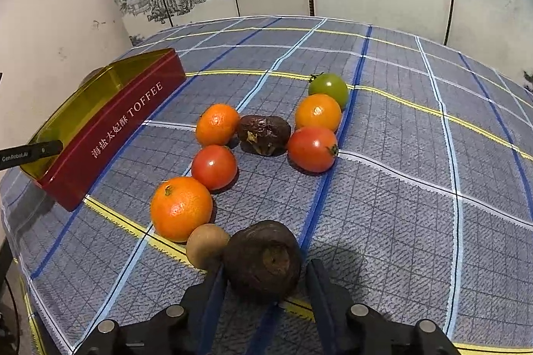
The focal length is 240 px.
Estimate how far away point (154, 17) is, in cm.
104.6
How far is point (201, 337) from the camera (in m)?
0.065
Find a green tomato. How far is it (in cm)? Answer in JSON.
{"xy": [330, 84], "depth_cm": 17.5}
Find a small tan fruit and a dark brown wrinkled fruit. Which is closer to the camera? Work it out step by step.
Small tan fruit: pixel (206, 244), depth: about 12.4 cm
Dark brown wrinkled fruit: pixel (262, 258), depth: about 10.3 cm
Depths: 10.3 < 12.4
Closer: dark brown wrinkled fruit
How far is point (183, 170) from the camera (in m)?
0.183
